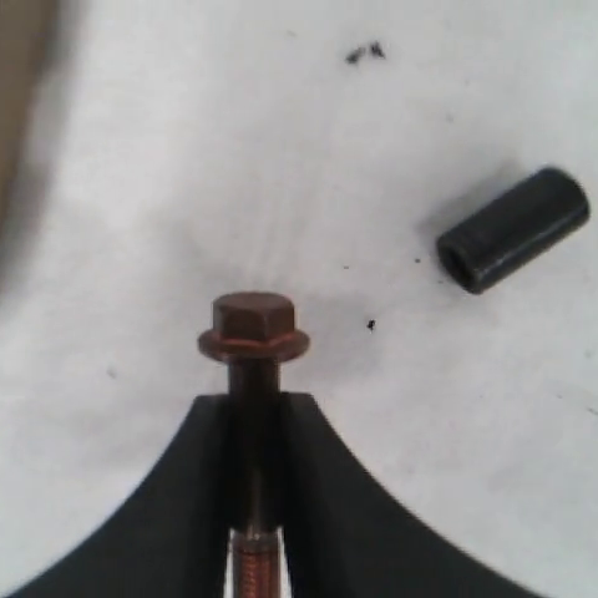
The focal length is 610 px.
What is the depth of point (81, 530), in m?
0.158
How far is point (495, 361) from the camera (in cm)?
16.2
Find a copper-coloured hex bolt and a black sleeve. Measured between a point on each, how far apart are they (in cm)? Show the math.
Copper-coloured hex bolt: pixel (252, 343), depth ≈ 10.5 cm
Black sleeve: pixel (512, 231), depth ≈ 14.6 cm
Offset across the image ≈ 6.6 cm
Depth offset = 14.6 - 10.5 = 4.1 cm
Straight-line distance = sqrt(offset across the image^2 + depth offset^2) = sqrt(6.6^2 + 4.1^2) = 7.8 cm
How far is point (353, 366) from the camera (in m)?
0.160
